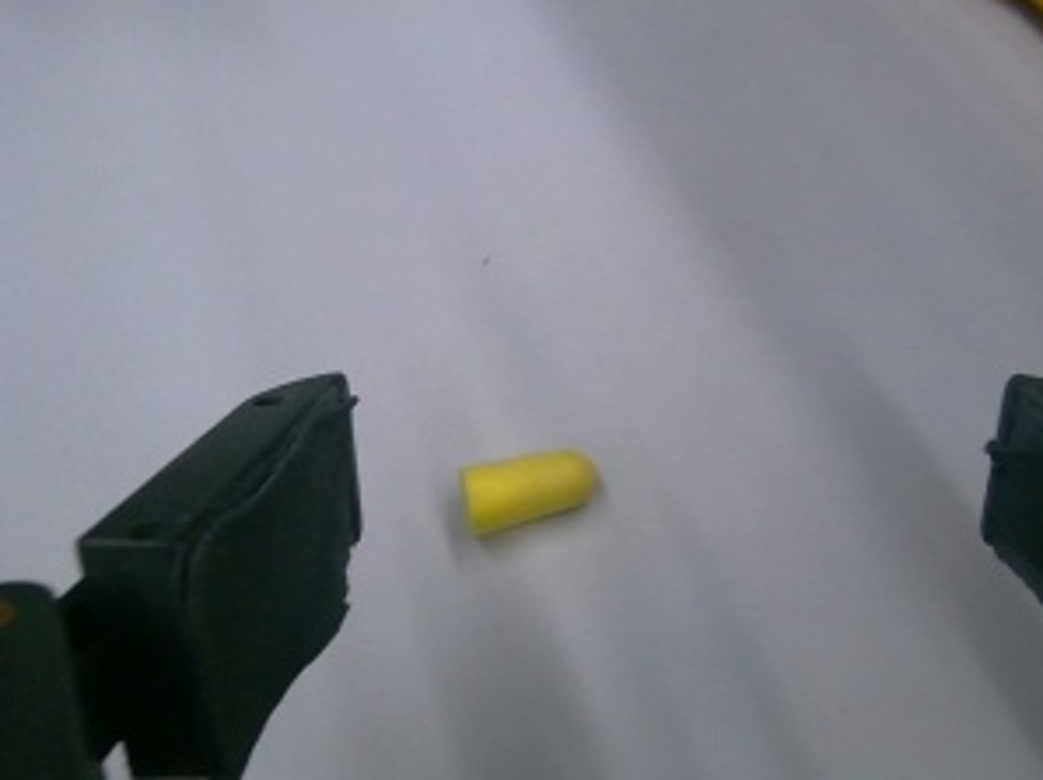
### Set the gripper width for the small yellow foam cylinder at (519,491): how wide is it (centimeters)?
About 1.1 cm

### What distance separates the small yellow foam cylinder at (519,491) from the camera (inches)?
About 5.4 in

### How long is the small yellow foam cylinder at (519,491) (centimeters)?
About 2.4 cm

